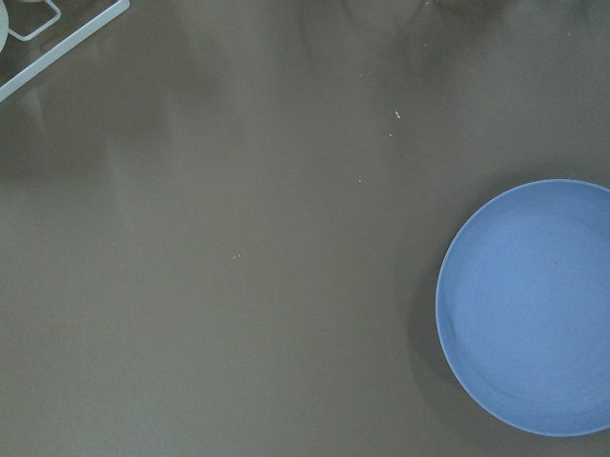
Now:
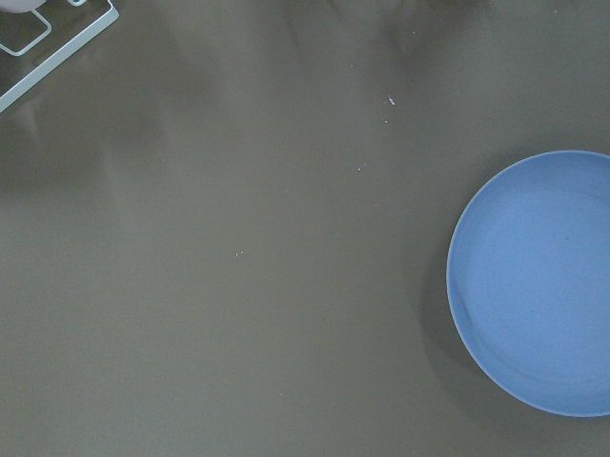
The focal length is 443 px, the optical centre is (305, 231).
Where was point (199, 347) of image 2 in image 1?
[192, 343]
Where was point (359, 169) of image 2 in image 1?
[360, 181]
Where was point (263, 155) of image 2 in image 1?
[266, 160]
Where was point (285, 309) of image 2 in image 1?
[277, 313]
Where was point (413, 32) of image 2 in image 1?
[425, 45]
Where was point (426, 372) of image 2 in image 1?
[408, 382]
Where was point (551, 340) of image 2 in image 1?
[531, 360]
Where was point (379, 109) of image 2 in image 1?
[385, 121]
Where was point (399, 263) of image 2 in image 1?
[391, 276]
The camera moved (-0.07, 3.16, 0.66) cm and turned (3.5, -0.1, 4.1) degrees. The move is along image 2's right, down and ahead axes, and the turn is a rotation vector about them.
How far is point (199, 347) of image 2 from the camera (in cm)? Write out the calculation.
In image 1: (192, 343)
Lens distortion: small
With the camera's turn undone = (192, 343) rotated by (-3.5, 0.1, -4.1) degrees = (200, 380)
Parallax in y = 380 − 347 = 33 px
Pixels from centre = 380 − 231 = 149 px
Depth = (focal length × move down − pixels from centre × move ahead) ÷ parallax = (443 × 3.16 − 149 × 0.66) ÷ 33 = (1399.88 − 98.34) ÷ 33 = 1301.54 ÷ 33 = 39.4 cm
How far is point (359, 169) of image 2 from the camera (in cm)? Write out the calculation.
In image 1: (360, 181)
Lens distortion: small
With the camera's turn undone = (360, 181) rotated by (-3.5, 0.1, -4.1) degrees = (358, 204)
Parallax in y = 204 − 169 = 35 px
Pixels from centre = 204 − 231 = -27 px
Depth = (focal length × move down − pixels from centre × move ahead) ÷ parallax = (443 × 3.16 − (-27) × 0.66) ÷ 35 = (1399.88 − (-17.82)) ÷ 35 = 1417.7 ÷ 35 = 40.5 cm
